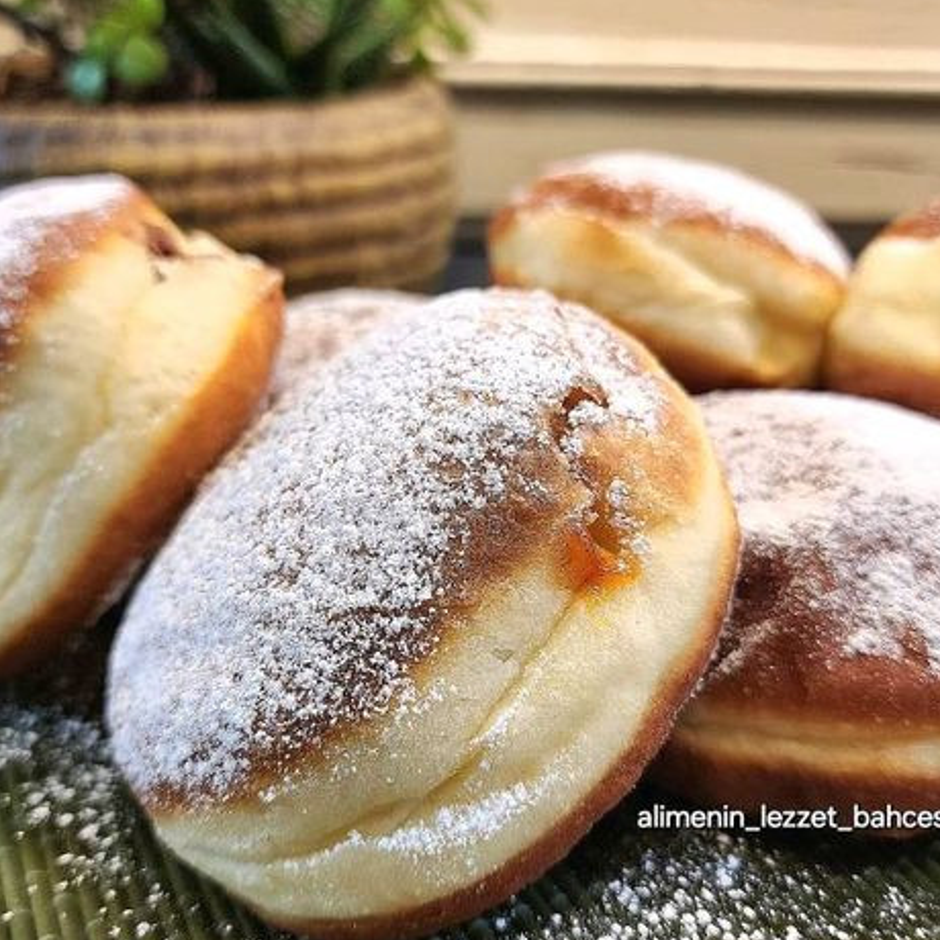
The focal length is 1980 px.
**Question:** What margin of depth does the point at (699, 240) have over the point at (368, 926) in cm? Return JSON.
**Answer:** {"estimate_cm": 6}

**Question:** Is the berliner pastry at pixel (428, 622) or the point at (581, 221) the nearer one? Return JSON.
**Answer:** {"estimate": "berliner pastry at pixel (428, 622)"}

**Question:** What's the range from the camera to the point at (918, 301) in cm? Return JSON.
**Answer:** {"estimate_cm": 30}

**Question:** How far is the point at (581, 221) away from the berliner pastry at pixel (428, 622) in cm? Return JSON.
**Answer:** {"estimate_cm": 9}

